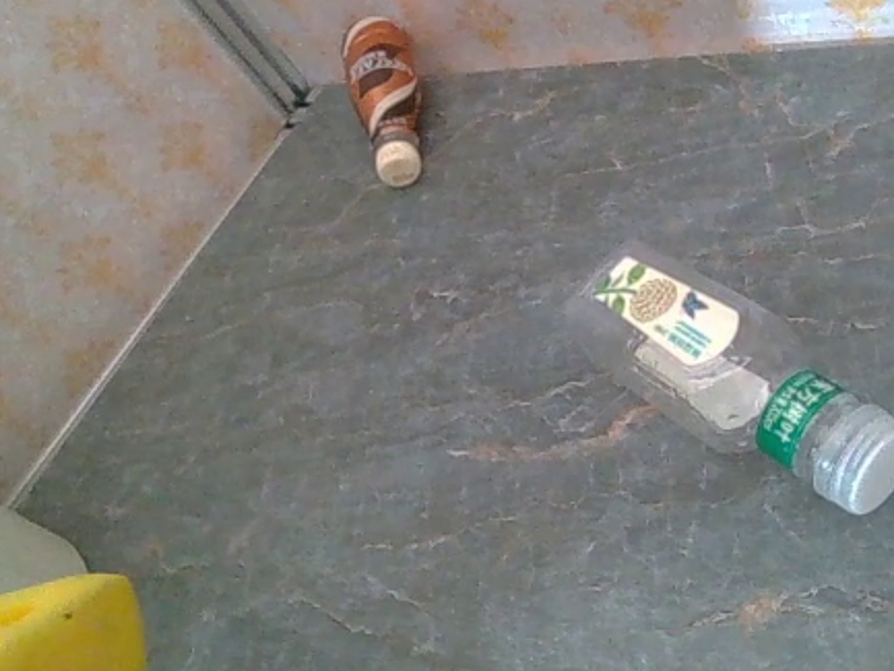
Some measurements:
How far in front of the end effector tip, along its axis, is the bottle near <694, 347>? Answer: 23.1 centimetres
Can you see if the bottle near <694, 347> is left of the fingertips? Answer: no
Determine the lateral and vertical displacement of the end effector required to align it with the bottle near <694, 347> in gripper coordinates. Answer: 6.4 centimetres right; 9.2 centimetres down
